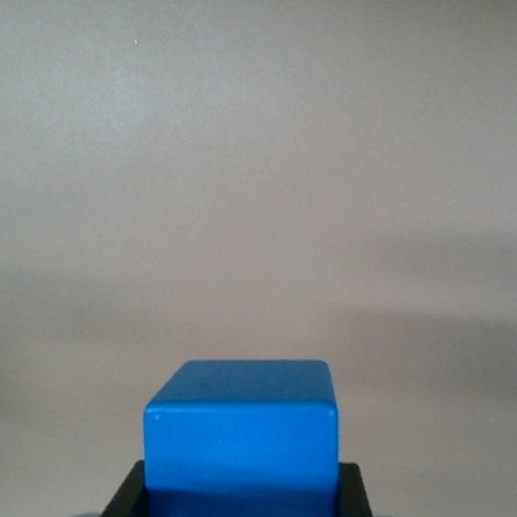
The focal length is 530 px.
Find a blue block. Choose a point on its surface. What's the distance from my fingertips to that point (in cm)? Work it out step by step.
Where the fingertips would meet: pixel (250, 491), depth ~ 16.4 cm
Blue block: pixel (241, 476), depth ~ 13.8 cm
Ahead = object depth - fingertip depth = 13.8 - 16.4 = -2.6 cm
Right of the fingertips ~ -0.1 cm
Down from the fingertips ~ -1.3 cm
Straight-line distance = sqrt(ahead**2 + right**2 + down**2) = sqrt((-2.6)**2 + (-0.1)**2 + (-1.3)**2) = 2.9 cm
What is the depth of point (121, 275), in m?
0.42
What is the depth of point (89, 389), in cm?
44.9
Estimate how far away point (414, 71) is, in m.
0.36
